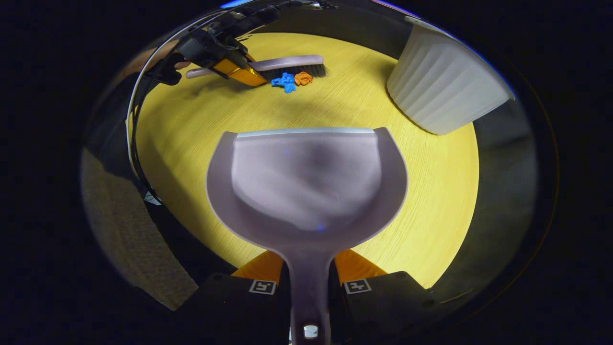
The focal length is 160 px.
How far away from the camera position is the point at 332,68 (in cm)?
25.8

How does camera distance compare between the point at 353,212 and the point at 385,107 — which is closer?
the point at 353,212

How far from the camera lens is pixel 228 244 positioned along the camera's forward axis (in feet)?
0.566

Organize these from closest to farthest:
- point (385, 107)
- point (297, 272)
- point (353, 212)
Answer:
point (297, 272) → point (353, 212) → point (385, 107)

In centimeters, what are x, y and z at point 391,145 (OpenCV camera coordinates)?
(10.2, -4.3, 16.4)

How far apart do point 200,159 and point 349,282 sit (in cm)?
26.0

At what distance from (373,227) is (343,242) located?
0.105ft

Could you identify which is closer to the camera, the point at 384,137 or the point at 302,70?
the point at 384,137

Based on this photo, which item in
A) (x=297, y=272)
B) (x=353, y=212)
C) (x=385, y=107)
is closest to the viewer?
(x=297, y=272)

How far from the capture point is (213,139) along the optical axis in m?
0.213

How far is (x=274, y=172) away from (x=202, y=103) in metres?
0.257

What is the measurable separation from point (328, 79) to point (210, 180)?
11.33 inches

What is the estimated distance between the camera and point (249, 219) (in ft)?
0.514

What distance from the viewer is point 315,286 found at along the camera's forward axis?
0.256 ft

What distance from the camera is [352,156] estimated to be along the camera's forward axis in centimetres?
18.6

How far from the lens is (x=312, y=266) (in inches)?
3.81

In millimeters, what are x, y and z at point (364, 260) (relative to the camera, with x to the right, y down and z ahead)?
(45, 75, 97)

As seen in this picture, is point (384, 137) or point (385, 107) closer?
point (384, 137)

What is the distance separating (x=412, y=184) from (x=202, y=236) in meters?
0.329

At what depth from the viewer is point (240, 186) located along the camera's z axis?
17.9 centimetres

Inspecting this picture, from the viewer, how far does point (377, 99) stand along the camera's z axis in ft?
0.772

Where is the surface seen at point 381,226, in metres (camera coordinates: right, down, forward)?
(0.066, 0.051, 0.119)

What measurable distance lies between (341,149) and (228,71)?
230 millimetres
